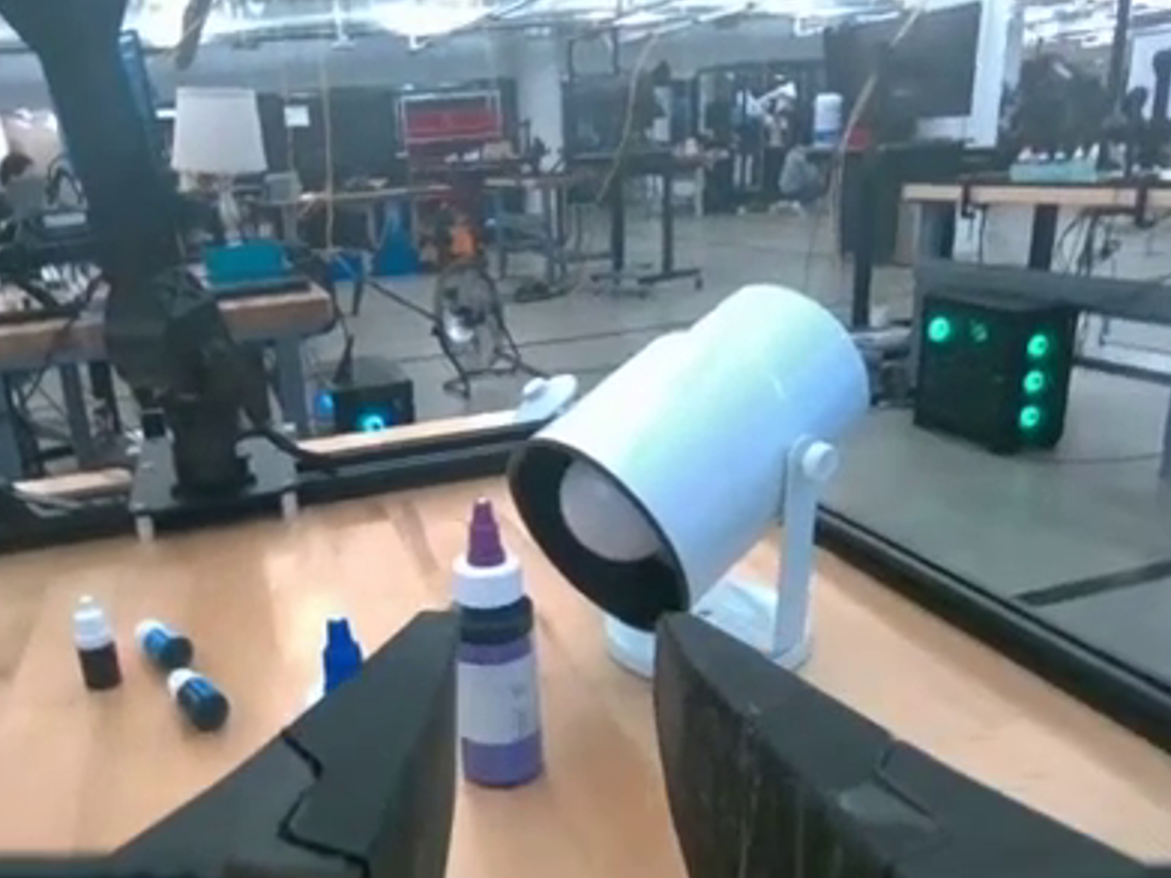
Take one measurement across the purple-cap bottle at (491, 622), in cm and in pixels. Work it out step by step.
Actual size ≈ 11.6 cm
Edges: (483, 501), (504, 785)
Size in the image = √((504 - 483)² + (785 - 501)²) = 285 px
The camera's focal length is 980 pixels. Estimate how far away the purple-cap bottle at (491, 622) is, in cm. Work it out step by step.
Distance = focal length · actual size / size in the image = 980 · 11.6 / 285 = 39.9 cm
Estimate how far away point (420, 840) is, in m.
0.08
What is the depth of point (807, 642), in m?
0.48
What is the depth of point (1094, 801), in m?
0.36
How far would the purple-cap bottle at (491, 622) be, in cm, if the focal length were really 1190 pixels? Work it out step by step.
Distance = focal length · actual size / size in the image = 1190 · 11.6 / 285 = 48.4 cm
